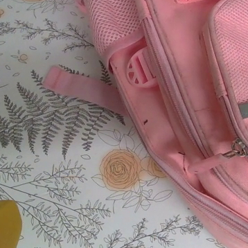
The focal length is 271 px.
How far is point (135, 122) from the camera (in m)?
0.23
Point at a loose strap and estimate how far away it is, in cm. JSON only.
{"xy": [81, 87], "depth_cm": 28.5}
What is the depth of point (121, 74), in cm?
24.1
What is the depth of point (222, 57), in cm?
18.6
